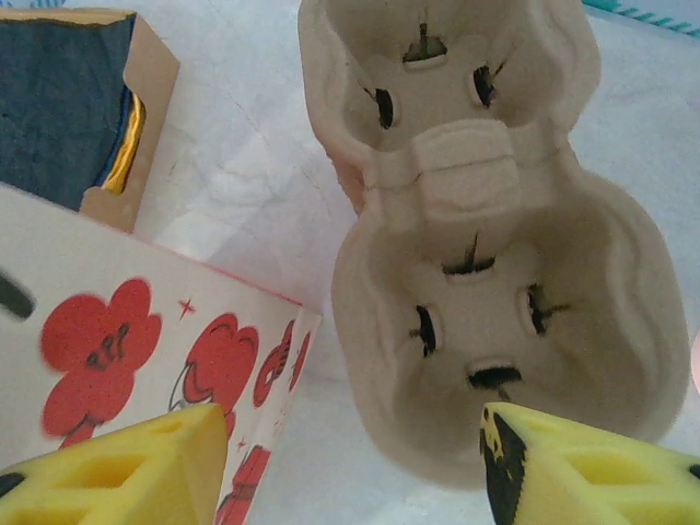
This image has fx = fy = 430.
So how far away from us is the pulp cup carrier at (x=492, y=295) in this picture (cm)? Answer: Approx. 17.9 centimeters.
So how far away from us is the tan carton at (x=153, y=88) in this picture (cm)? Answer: Approx. 35.4 centimeters.
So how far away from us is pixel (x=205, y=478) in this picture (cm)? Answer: Approx. 8.2 centimeters.
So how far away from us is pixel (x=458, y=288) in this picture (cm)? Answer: Approx. 18.2 centimeters.
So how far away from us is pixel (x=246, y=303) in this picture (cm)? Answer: Approx. 17.4 centimeters.
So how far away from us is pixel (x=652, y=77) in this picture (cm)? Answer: Approx. 30.4 centimeters.
